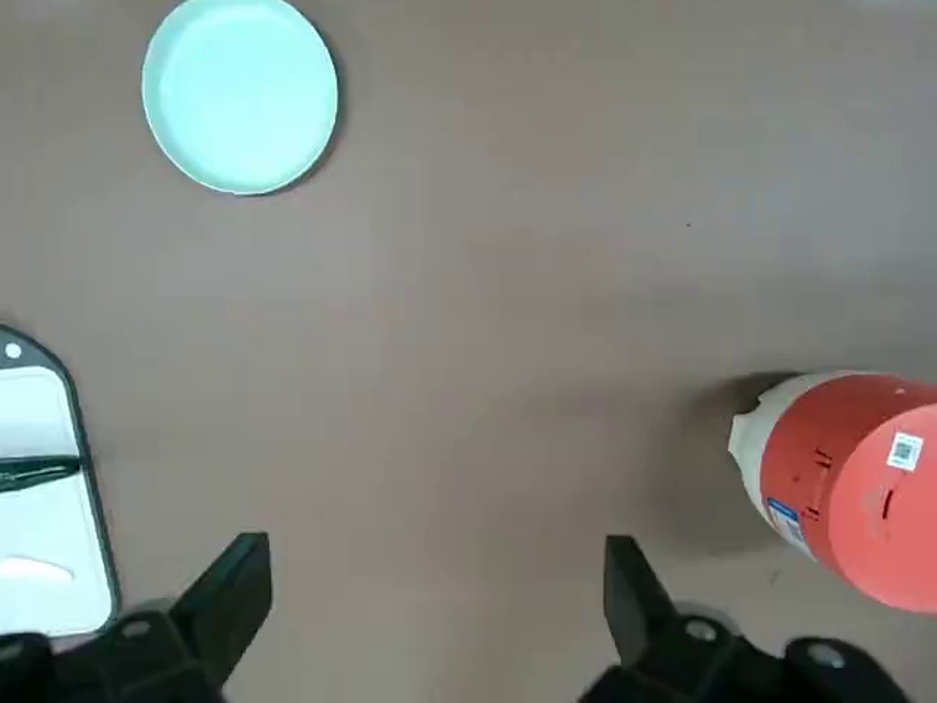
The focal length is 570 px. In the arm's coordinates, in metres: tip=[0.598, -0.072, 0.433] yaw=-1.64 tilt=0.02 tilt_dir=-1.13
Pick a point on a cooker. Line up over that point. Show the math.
Cooker: at (849, 484)
Where the gripper would land: (464, 358)
Error right in the picture ≈ 0.289 m
Error up in the picture ≈ -0.074 m
Picture right, in the arm's axes = (cos(yaw), sin(yaw)) = (cos(-1.64), sin(-1.64)) = (-0.069, -0.998)
Picture up, in the arm's axes = (-sin(yaw), cos(yaw)) = (0.998, -0.069)
Move = error right × picture right + error up × picture up = 0.289 × (-0.069, -0.998) + (-0.074) × (0.998, -0.069) = (-0.094, -0.283) m
New position = tip + move = (0.598, -0.072) + (-0.094, -0.283) = (0.504, -0.355) m
Length of the move = √((-0.094)² + (-0.283)²) = 0.298 m
Lined up already (within 0.02 m)? 0.298 ≥ 0.02, so no
